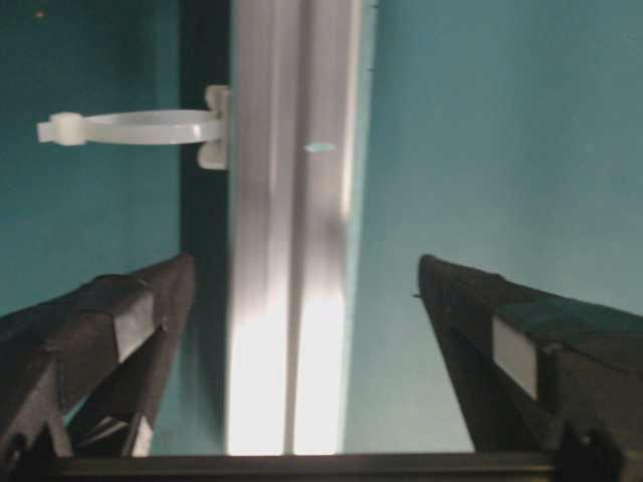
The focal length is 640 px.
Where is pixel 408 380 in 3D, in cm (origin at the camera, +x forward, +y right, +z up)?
(23.3, 3.6, -5.2)

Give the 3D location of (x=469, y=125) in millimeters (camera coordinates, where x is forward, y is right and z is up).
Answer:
(205, 51, 36)

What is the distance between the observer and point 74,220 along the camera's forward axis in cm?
21.8

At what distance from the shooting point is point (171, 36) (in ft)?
0.66

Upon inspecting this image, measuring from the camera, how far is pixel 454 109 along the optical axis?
0.20 m

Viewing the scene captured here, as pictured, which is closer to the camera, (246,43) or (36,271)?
(246,43)

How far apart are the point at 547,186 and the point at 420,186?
41mm

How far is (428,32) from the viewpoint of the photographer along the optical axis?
7.78 inches

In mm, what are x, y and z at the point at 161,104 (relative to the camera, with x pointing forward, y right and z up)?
(210, -49, 43)

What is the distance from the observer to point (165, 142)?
172mm

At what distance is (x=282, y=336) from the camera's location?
0.18 m

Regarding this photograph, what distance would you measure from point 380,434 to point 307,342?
0.08 meters

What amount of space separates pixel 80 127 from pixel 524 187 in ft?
0.45

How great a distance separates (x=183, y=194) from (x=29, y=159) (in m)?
0.05

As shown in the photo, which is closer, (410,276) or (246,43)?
(246,43)

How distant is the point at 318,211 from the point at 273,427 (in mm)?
66

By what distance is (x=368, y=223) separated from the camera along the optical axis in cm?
21.8

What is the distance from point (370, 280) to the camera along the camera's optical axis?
0.22m

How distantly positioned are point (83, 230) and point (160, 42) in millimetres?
68

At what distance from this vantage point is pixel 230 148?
0.17 metres
